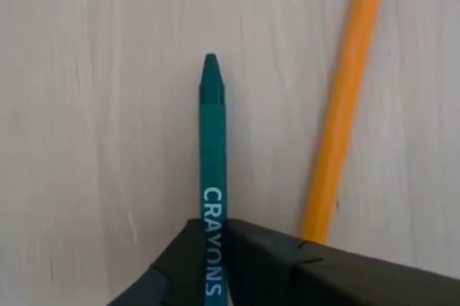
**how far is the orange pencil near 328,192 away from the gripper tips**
Close to 0.034 meters.

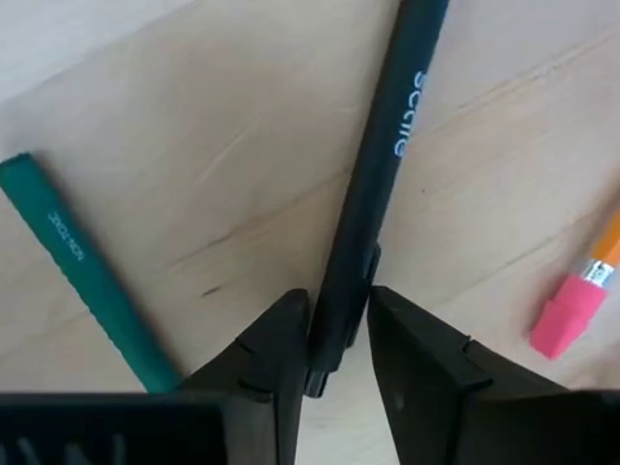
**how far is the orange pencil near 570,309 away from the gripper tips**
Close to 0.067 meters.

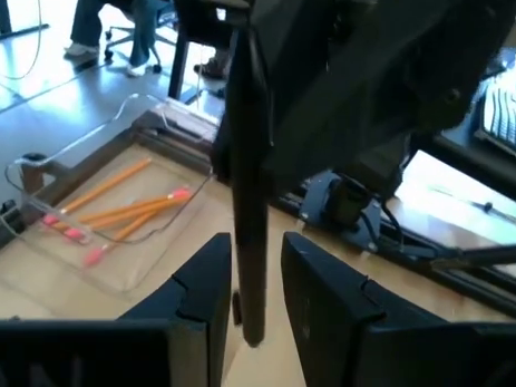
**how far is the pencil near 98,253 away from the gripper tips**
Close to 0.368 meters.

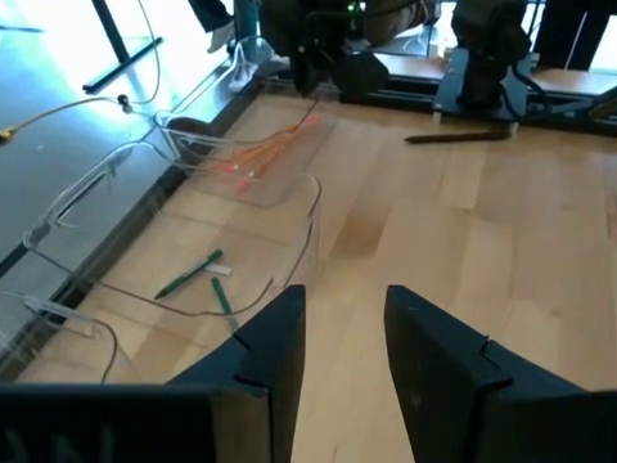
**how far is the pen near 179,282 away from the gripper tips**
Close to 0.388 meters.

